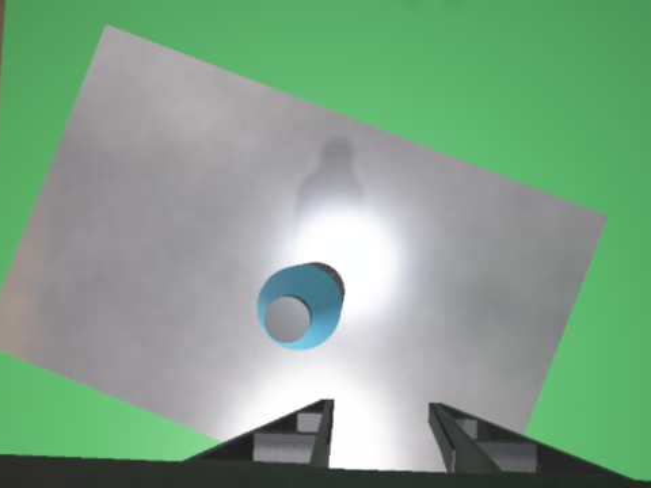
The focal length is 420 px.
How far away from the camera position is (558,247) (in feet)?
1.438

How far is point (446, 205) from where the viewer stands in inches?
17.65

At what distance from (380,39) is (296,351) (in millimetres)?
356

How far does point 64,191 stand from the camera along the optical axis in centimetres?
48.1

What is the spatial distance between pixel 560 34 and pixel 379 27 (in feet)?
0.653

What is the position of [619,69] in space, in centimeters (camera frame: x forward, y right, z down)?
(43.7, 32.1, -19.0)

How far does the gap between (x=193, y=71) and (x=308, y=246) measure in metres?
0.234

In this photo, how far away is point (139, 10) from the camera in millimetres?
478

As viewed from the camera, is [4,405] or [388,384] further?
[4,405]

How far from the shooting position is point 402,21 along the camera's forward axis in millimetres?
456

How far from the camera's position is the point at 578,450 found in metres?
0.434

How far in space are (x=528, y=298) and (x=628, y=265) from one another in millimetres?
114

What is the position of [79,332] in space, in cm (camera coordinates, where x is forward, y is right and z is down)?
(47.7, -27.2, 9.9)

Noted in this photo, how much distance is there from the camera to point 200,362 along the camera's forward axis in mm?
466

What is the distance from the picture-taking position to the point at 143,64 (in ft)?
1.563
